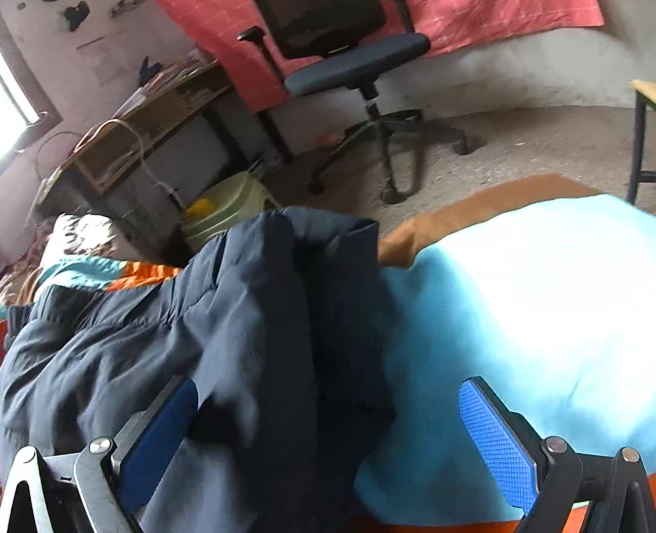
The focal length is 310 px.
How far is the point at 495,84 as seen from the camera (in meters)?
1.126

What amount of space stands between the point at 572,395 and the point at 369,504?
0.118m

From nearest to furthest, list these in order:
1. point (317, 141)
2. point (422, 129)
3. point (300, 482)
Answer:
point (300, 482) < point (422, 129) < point (317, 141)

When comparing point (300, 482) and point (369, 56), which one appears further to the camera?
point (369, 56)

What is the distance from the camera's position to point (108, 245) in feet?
1.767

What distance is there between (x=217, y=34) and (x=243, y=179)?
94.9cm

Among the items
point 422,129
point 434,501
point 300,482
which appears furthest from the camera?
point 422,129

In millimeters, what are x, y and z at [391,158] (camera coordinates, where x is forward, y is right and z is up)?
(1276, 276, 473)

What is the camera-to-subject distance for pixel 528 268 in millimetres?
145

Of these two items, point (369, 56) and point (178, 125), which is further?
point (178, 125)

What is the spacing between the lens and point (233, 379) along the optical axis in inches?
4.14

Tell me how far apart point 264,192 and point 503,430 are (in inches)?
38.43

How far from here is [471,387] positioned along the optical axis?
0.100 m

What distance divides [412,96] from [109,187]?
134.1 centimetres

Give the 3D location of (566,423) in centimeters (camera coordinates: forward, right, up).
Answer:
(9.5, 10.8, -6.8)

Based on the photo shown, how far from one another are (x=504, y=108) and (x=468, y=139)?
0.347 metres

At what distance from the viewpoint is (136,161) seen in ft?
2.627

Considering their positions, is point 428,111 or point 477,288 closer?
point 477,288

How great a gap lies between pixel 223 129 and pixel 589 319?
6.204 ft

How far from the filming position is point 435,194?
1.029 m

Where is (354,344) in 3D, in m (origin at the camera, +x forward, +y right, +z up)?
(0.150, 0.013, -0.038)

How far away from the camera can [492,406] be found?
0.084 metres

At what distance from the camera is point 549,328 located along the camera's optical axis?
4.85 inches
